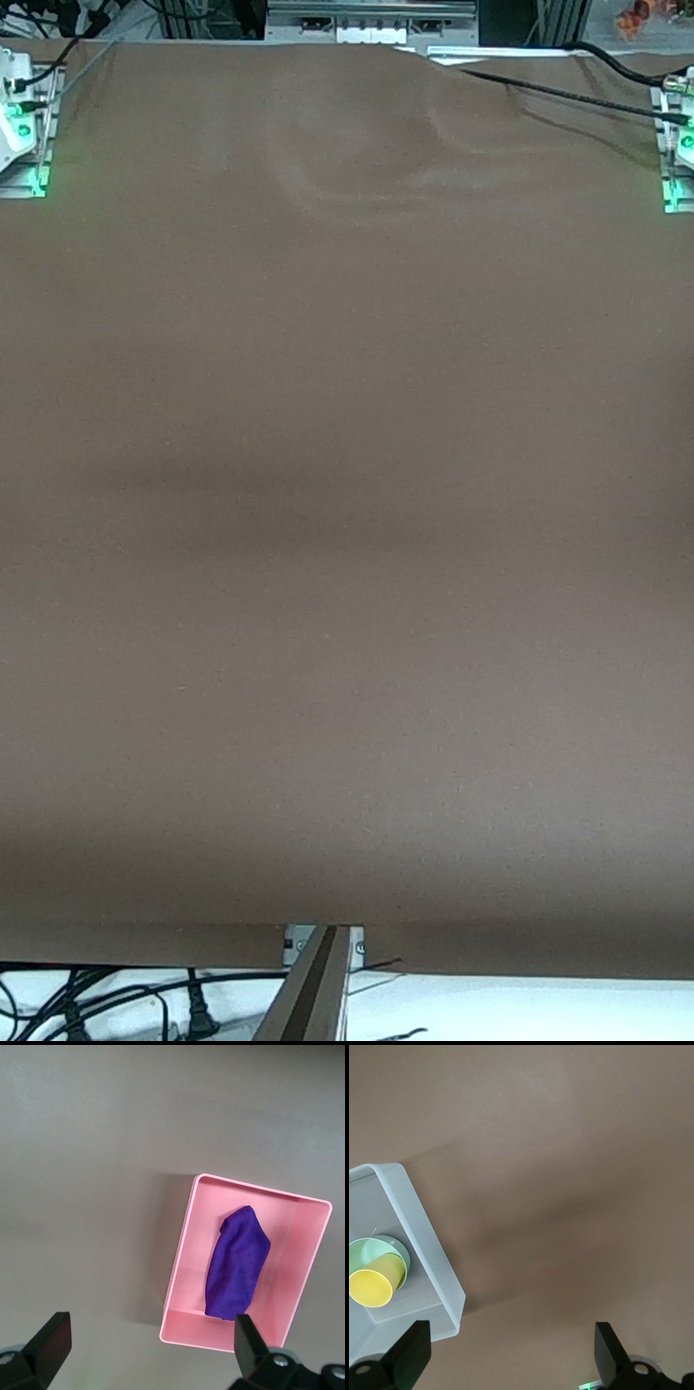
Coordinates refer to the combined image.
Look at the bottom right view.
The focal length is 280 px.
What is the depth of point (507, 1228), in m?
0.536
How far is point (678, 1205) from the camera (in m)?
0.522
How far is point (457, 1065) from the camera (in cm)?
44.5
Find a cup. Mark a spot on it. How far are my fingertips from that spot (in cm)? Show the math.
Where the fingertips would meet: at (514, 1326), depth ~ 16.4 cm
Cup: at (370, 1288), depth ~ 47.4 cm
Forward = object depth - fingertip depth = 47.4 - 16.4 = 31.0 cm
Right of the fingertips ~ -26.6 cm
Down from the fingertips ~ 5.4 cm
Distance = sqrt(forward**2 + right**2 + down**2) = sqrt(31.0**2 + (-26.6)**2 + 5.4**2) = 41.2 cm
